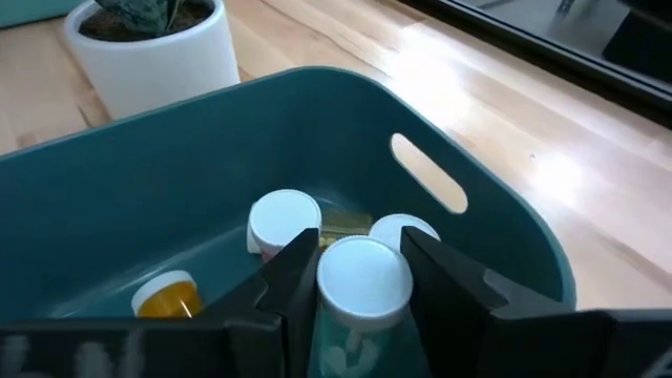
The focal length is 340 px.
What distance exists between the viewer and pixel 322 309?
8.9 cm

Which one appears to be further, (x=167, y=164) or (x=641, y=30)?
(x=641, y=30)

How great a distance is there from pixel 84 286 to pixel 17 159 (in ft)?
0.23

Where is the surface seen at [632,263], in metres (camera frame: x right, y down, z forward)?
(0.162, 0.042, 0.185)

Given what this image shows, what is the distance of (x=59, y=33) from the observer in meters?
0.35

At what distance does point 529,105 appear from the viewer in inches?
11.10

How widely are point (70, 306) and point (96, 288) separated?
0.041ft

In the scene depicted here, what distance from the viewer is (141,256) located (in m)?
0.17

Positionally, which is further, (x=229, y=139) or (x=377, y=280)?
(x=229, y=139)

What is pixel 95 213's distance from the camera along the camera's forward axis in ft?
0.49

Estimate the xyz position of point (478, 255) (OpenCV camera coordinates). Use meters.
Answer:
(0.054, 0.026, 0.129)

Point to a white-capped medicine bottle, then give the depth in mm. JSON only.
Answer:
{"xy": [363, 278], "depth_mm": 88}

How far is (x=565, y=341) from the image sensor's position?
0.135 ft

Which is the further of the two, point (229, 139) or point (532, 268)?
point (229, 139)

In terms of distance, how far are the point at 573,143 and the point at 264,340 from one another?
279 mm

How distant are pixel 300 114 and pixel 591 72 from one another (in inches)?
10.78

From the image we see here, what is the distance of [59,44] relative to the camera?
1.096ft

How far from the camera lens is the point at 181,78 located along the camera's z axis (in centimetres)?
21.2
